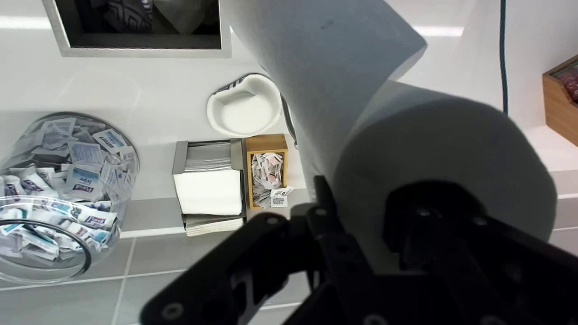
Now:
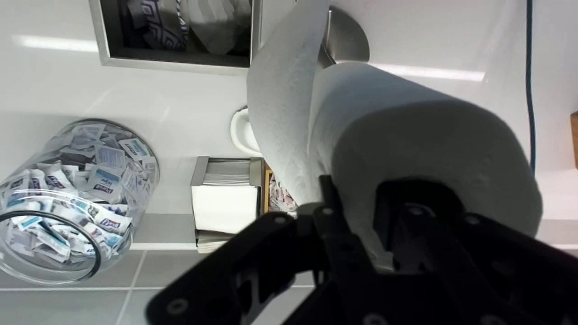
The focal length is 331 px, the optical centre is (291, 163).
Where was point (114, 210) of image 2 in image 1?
[97, 207]
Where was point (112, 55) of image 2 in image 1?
[72, 45]
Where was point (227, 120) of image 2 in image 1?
[203, 103]
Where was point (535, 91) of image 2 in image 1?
[509, 54]
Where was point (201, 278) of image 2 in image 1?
on the gripper
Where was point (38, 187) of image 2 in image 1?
[15, 193]
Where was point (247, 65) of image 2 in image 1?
[219, 45]
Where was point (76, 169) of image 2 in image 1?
[52, 170]
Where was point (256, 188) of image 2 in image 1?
[239, 171]
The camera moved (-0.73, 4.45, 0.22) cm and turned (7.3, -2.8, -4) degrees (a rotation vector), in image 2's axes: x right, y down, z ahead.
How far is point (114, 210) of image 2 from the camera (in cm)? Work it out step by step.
Same point in image 1: (97, 207)
Lens distortion: small
Without the rotation = (97, 207) rotated by (-7.3, 2.8, 4) degrees = (110, 236)
Disparity in y = 236 - 210 = 26 px
Pixels from centre = 236 - 163 = 73 px
Depth = (focal length · move down - pixels from centre · move ahead) / disparity = (331 · 4.45 - 73 · 0.22) / 26 = (1472.95 - 16.06) / 26 = 1456.89 / 26 = 56.0 cm
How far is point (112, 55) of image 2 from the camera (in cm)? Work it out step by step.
Same point in image 1: (72, 45)
Lens distortion: small
Without the rotation = (72, 45) rotated by (-7.3, 2.8, 4) degrees = (109, 80)
Disparity in y = 80 - 55 = 25 px
Pixels from centre = 80 - 163 = -83 px
Depth = (focal length · move down - pixels from centre · move ahead) / disparity = (331 · 4.45 - (-83) · 0.22) / 25 = (1472.95 - (-18.26)) / 25 = 1491.21 / 25 = 59.6 cm
